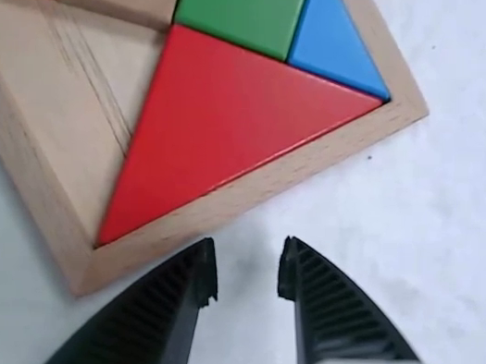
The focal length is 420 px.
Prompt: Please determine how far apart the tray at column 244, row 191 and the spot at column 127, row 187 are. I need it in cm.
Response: about 3.3cm

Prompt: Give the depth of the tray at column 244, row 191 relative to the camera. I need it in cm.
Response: about 12.0cm

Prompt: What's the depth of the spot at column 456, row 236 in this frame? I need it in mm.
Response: about 136mm

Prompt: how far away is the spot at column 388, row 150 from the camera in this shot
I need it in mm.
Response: about 134mm

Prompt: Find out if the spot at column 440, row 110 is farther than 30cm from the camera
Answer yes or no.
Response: no

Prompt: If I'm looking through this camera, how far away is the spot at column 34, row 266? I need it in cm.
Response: about 12.2cm

